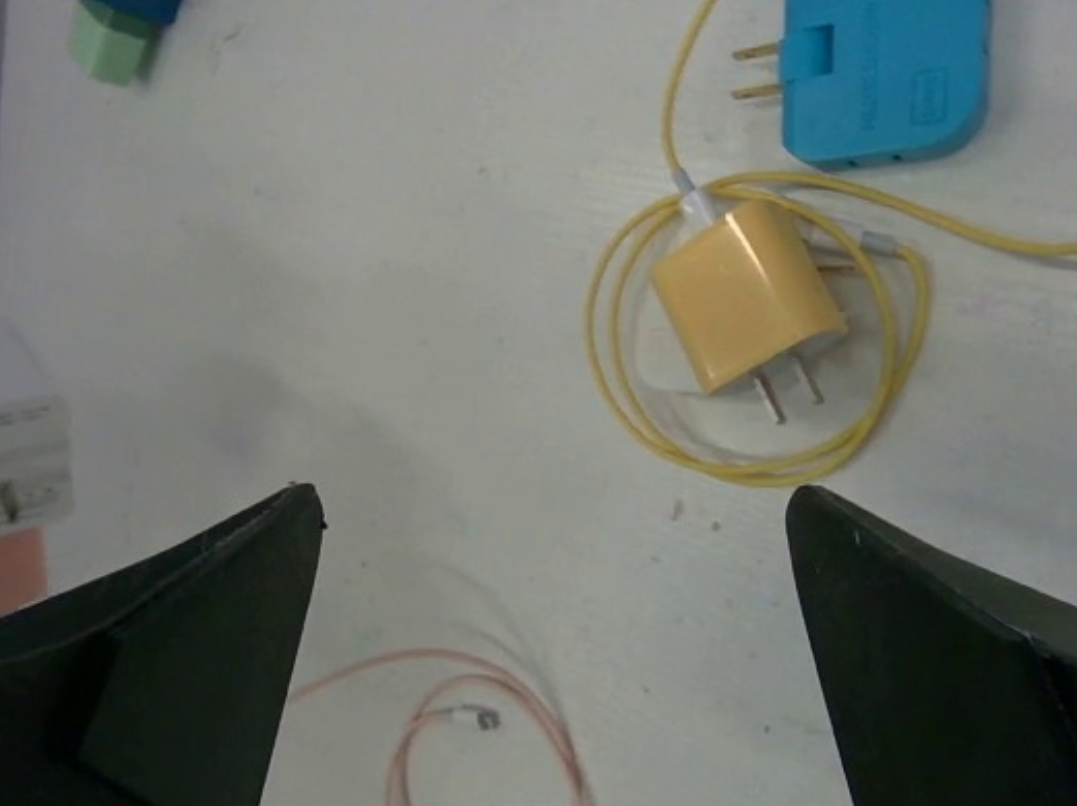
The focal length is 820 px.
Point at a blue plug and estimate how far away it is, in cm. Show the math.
Position in the image: (885, 42)
Edges: (784, 38), (989, 38)
Span in the image = 989 − 784 = 205 px
Actual span ≈ 5.6 cm
Depth = focal length × actual span ÷ span in the image = 820 × 5.6 ÷ 205 = 22.4 cm
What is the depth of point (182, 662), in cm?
9.7
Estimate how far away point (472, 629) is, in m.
0.344
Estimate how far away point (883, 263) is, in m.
0.242
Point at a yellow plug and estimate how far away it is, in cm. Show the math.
Position in the image: (743, 292)
Edges: (684, 352), (824, 282)
Span in the image = √((824 − 684)² + (352 − 282)²) = 157 px
Actual span ≈ 4.3 cm
Depth = focal length × actual span ÷ span in the image = 820 × 4.3 ÷ 157 = 22.5 cm
